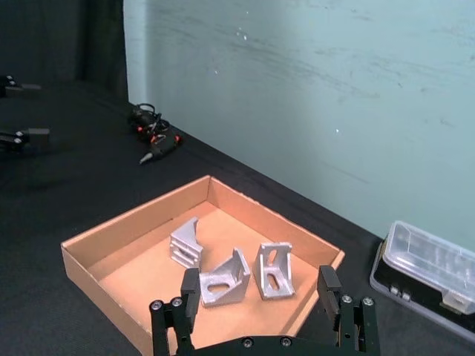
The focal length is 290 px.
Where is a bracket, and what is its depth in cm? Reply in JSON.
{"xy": [276, 271], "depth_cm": 32.1}
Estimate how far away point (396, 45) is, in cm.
56.0
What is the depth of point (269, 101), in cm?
77.5
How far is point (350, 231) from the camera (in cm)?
42.3
